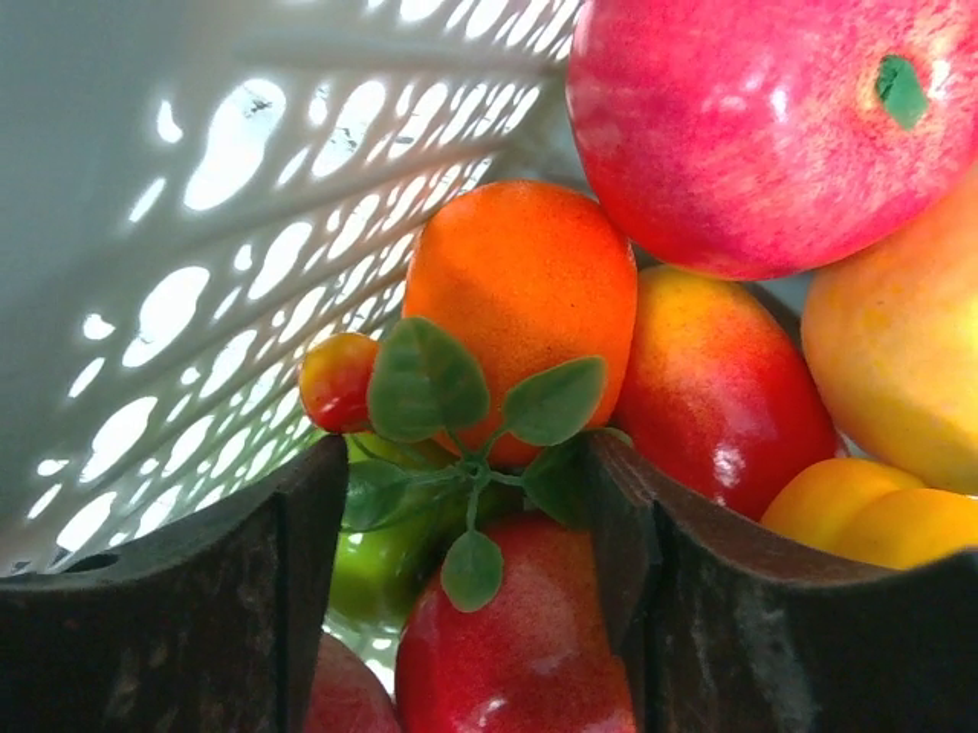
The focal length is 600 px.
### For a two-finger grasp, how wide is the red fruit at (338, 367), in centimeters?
about 1.5 cm

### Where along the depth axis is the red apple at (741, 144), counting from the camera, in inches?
about 3.9 in

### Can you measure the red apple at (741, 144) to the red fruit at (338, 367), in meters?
about 0.088 m

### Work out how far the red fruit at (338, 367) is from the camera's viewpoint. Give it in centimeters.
about 12.8 cm

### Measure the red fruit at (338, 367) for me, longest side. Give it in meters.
about 0.021 m

